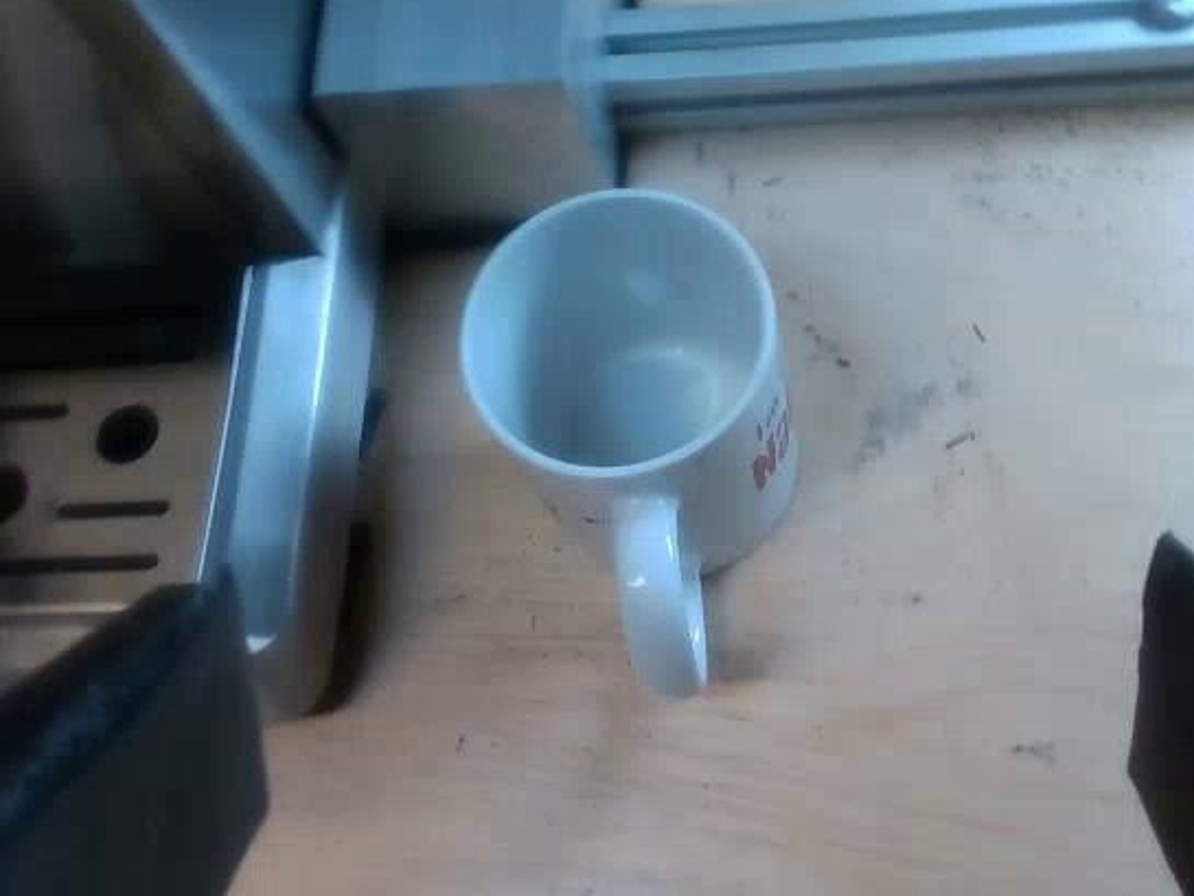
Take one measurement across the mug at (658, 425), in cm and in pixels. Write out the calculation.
Actual size ~ 7.3 cm
Opposite edges: (543, 497), (778, 352)
Size in pixels = sqrt((778 - 543)**2 + (497 - 352)**2) = 276 px
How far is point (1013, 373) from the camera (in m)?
0.420
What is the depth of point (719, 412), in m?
0.414
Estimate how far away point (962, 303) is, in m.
0.432
